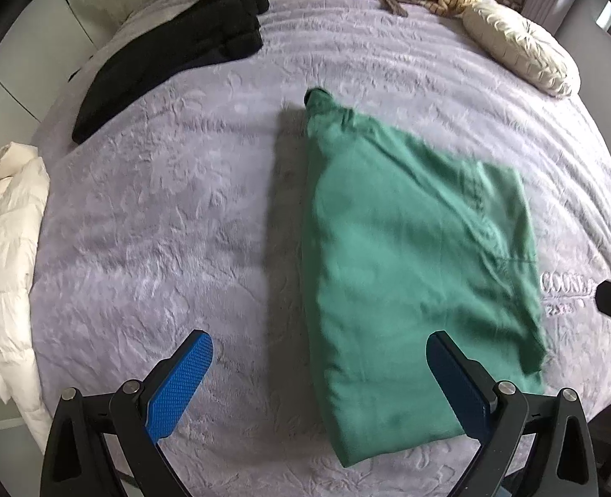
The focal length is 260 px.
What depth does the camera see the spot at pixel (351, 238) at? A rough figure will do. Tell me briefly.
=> It's roughly 8 inches from the lens.
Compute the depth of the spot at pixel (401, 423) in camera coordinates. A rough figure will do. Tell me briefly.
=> 6 inches.
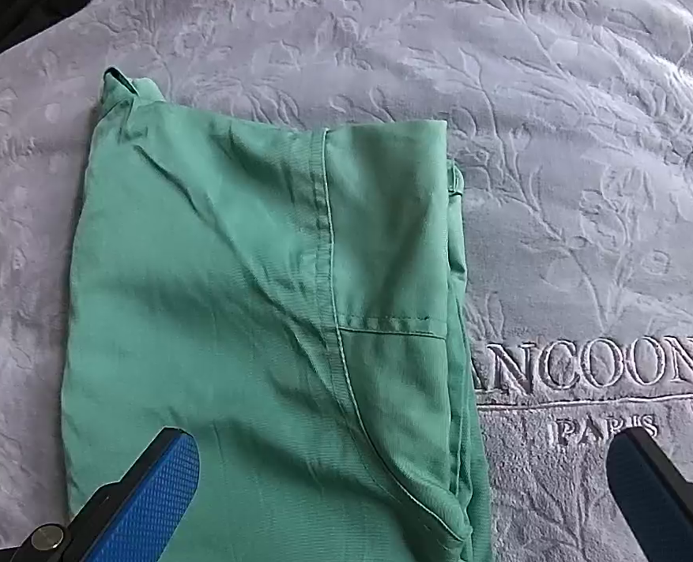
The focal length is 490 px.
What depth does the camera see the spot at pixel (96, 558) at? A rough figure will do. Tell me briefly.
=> It's roughly 3 inches from the lens.
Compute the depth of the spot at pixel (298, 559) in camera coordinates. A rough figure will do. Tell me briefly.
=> 9 inches.
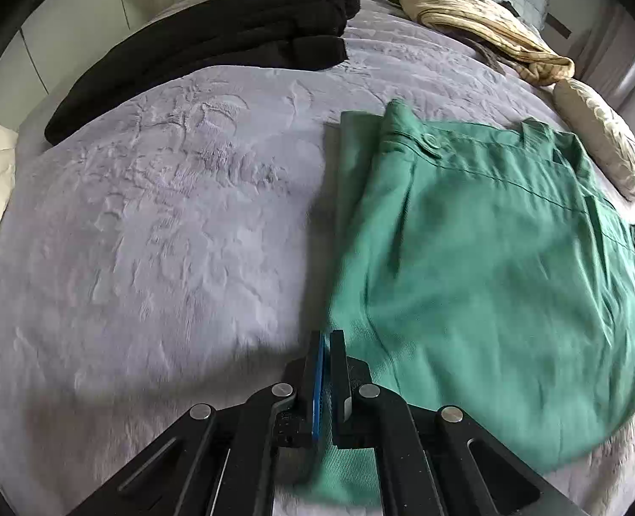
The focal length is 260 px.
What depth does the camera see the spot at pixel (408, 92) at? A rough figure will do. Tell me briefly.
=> It's roughly 9 inches from the lens.
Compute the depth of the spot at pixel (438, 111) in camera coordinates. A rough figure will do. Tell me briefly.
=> 8 inches.
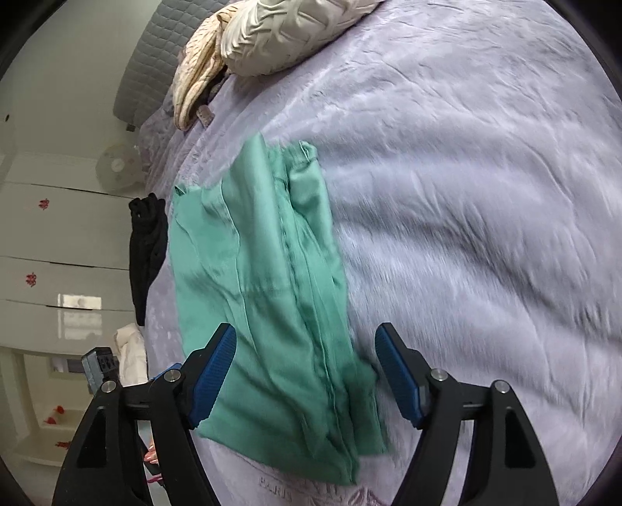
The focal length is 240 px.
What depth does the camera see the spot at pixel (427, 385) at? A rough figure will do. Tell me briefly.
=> It's roughly 3 inches from the lens.
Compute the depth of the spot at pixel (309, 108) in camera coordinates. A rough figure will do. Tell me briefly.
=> 8 inches.
